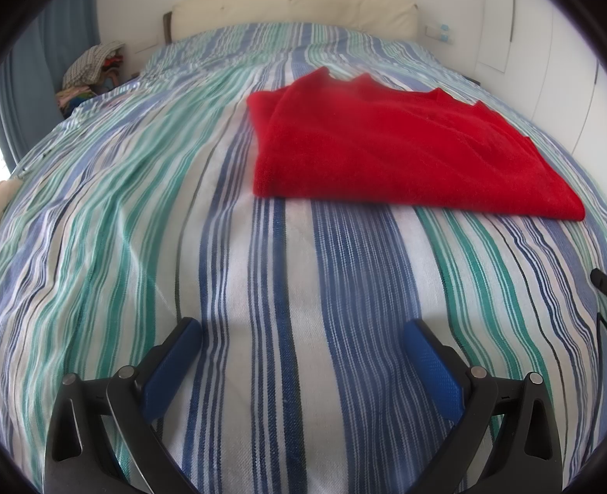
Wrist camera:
Work out how far the striped bedspread at (266, 290) is from the red knitted sweater at (387, 150). Use inches. Leave out the unit.
4.4
At what distance from the camera does the striped bedspread at (266, 290) appear (inches)? Leave out the unit.
3.8
From where the camera stands, is the red knitted sweater at (387, 150) or the spot at pixel (465, 307) closer?
spot at pixel (465, 307)
The spot at pixel (278, 99) is it farther from camera than the spot at pixel (402, 403)? Answer yes or no.
yes
Report the depth value at the spot at pixel (340, 224). Use inches. Leave out the unit.
4.7
